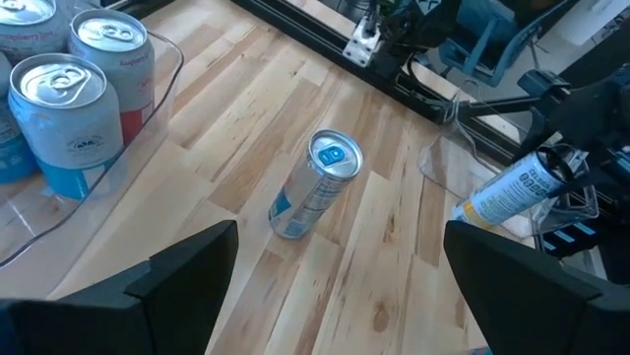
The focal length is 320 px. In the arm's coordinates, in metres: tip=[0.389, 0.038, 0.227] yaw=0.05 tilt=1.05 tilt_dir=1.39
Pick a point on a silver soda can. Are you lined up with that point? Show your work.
Silver soda can: pixel (62, 95)
Where the gripper would land, going straight down: (234, 351)
Offset right in the image ≈ -0.160 m
Offset up in the image ≈ 0.128 m
Image right, in the arm's axes = (cos(yaw), sin(yaw)) = (cos(0.05), sin(0.05)) = (0.999, 0.050)
Image up, in the arm's axes = (-sin(yaw), cos(yaw)) = (-0.050, 0.999)
Move = offset right × image right + offset up × image up = -0.160 × (0.999, 0.050) + 0.128 × (-0.050, 0.999) = (-0.166, 0.120) m
New position = tip + move = (0.389, 0.038) + (-0.166, 0.120) = (0.223, 0.158) m
Distance to move = √((-0.166)² + 0.120²) = 0.205 m
Lined up (within 0.02 m)? 0.205 ≥ 0.02, so no
